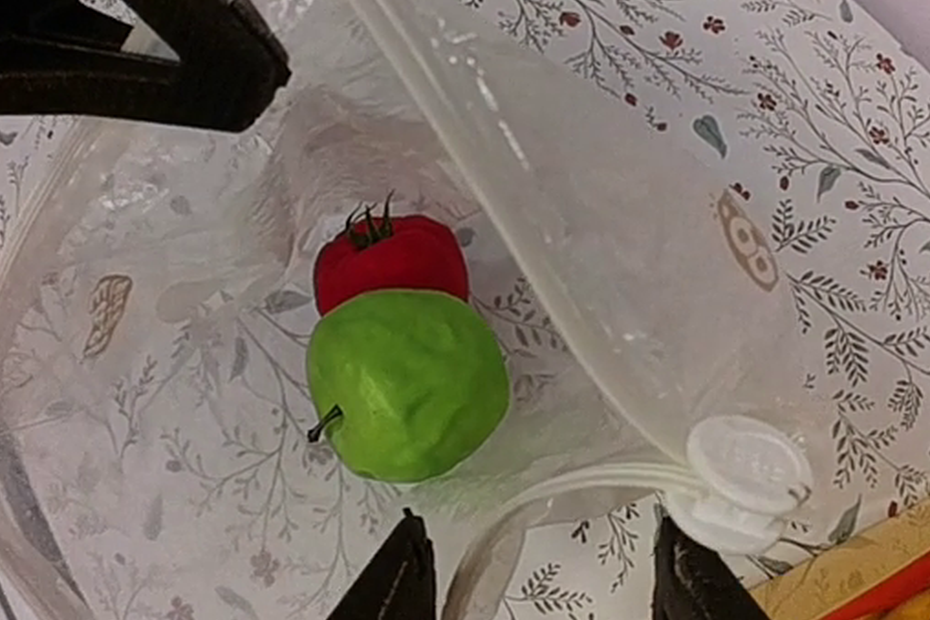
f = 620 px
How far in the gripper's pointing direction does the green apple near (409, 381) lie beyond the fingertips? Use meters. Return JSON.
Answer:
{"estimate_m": 0.111}
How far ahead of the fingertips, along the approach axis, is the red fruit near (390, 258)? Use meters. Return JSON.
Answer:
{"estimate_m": 0.179}
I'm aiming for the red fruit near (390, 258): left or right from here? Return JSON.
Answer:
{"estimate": "left"}
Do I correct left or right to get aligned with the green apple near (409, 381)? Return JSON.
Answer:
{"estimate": "left"}
